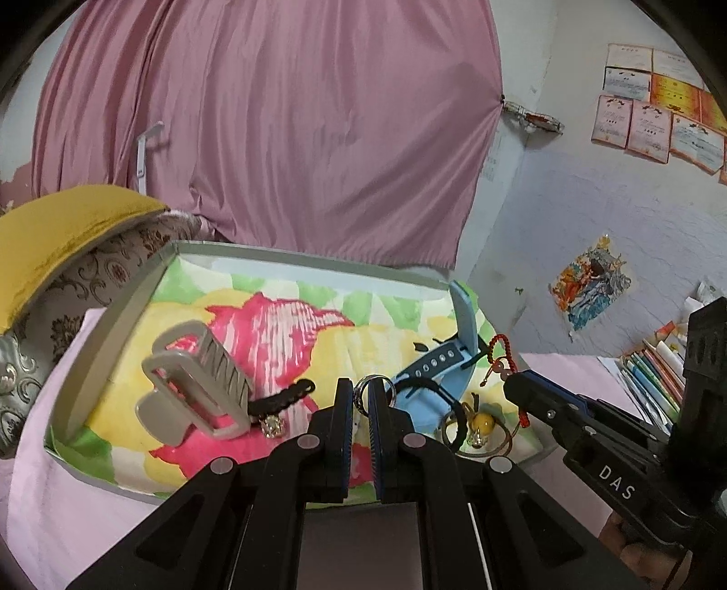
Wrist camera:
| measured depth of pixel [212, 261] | 10.5in |
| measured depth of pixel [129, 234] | 19.0in |
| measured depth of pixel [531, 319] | 42.5in |
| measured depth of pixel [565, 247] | 35.9in |
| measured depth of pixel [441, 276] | 59.0in |
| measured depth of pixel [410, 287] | 13.5in |
